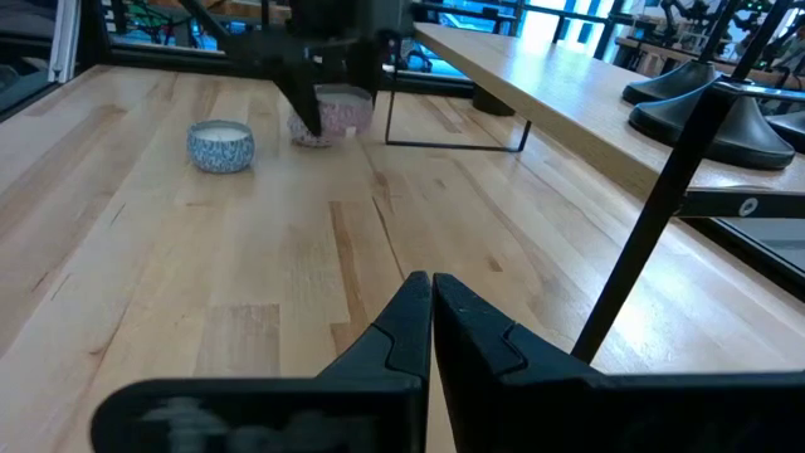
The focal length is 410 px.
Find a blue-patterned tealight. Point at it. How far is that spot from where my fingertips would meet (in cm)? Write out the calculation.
Where the fingertips would meet: pixel (440, 295), depth ≈ 10.9 cm
Blue-patterned tealight: pixel (219, 139), depth ≈ 37.9 cm
Ahead = object depth − fingertip depth = 37.9 − 10.9 = 27.0 cm
Right of the fingertips ≈ -17.8 cm
Down from the fingertips ≈ -9.9 cm
Total distance = √(ahead² + right² + down²) = √(27.0² + (-17.8)² + (-9.9)²) = 33.8 cm
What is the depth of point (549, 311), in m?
0.297
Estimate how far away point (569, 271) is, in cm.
34.4
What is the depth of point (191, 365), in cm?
21.4
